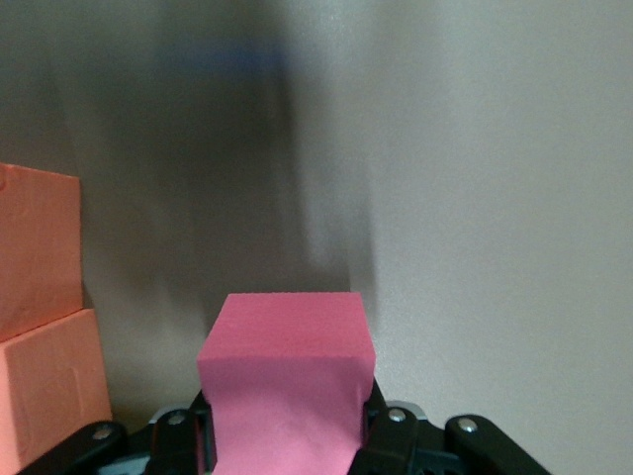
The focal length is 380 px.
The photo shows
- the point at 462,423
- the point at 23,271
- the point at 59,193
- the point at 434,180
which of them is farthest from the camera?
the point at 434,180

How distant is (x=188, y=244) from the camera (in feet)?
0.600

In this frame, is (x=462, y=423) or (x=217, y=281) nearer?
(x=462, y=423)

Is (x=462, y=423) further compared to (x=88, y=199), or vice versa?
(x=88, y=199)

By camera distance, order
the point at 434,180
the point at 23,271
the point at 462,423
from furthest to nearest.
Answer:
the point at 434,180, the point at 23,271, the point at 462,423

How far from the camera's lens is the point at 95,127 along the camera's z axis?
178mm

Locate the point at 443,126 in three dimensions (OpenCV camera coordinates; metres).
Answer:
(0.062, -0.056, 0.189)

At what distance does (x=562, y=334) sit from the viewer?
0.197 metres

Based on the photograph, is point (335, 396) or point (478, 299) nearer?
point (335, 396)

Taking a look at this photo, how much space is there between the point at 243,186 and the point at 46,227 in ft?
0.271

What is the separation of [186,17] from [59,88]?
6.8cm

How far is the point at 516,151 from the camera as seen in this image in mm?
191

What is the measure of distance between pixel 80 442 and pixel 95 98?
0.488 ft

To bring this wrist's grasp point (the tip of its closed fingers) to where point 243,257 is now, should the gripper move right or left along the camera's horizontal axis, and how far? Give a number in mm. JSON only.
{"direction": "left", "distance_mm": 25}

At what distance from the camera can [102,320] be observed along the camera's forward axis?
0.596ft

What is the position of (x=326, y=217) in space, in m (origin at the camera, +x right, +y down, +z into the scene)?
(0.004, -0.011, 0.187)

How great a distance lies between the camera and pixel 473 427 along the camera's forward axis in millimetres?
104

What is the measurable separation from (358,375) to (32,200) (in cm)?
13.8

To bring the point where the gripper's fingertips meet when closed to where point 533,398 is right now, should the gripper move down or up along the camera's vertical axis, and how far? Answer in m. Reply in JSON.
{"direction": "down", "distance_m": 0.023}

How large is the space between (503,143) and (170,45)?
169mm

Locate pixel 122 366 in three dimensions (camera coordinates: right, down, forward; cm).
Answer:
(-9.5, 6.1, 18.3)

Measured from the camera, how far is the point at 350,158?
0.186 m

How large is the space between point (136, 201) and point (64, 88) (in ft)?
0.202

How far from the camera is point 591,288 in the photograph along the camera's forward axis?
0.197 m

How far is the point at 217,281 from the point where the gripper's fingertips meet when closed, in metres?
0.059

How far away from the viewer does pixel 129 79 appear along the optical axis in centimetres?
17.9

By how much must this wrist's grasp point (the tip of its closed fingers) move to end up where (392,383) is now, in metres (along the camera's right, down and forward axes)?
(0.048, 0.013, 0.028)
